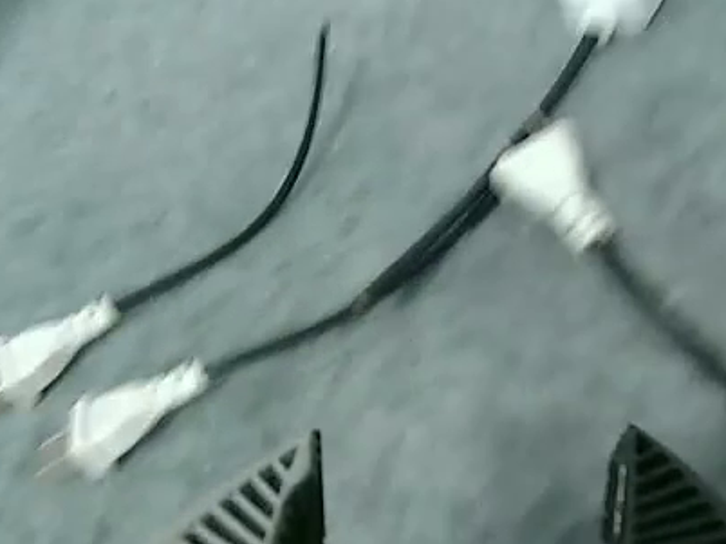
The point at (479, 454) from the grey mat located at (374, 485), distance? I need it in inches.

1.1 in

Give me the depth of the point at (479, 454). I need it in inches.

7.6 in

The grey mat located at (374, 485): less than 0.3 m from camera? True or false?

True

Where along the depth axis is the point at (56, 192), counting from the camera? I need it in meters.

0.313 m

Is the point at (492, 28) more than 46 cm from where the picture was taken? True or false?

False

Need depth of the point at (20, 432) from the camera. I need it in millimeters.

247 mm

